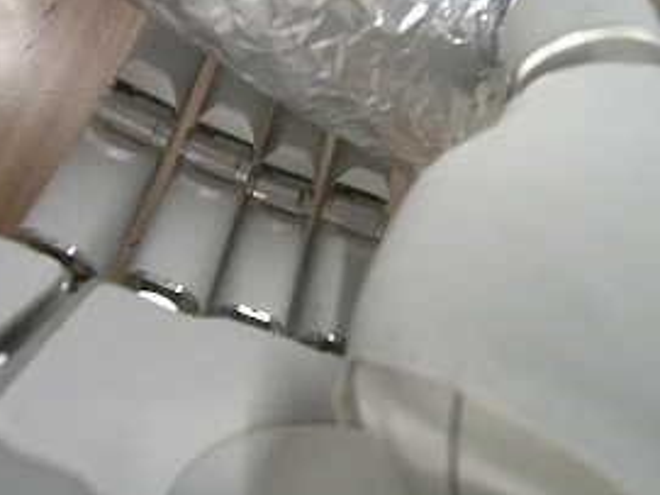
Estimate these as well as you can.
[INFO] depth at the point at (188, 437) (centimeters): 6
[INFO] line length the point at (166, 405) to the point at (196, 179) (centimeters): 6
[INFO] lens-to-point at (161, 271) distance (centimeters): 10
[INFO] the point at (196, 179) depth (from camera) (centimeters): 11
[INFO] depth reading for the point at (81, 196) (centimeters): 10
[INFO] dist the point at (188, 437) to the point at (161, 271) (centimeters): 4
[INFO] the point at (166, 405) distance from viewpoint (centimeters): 6
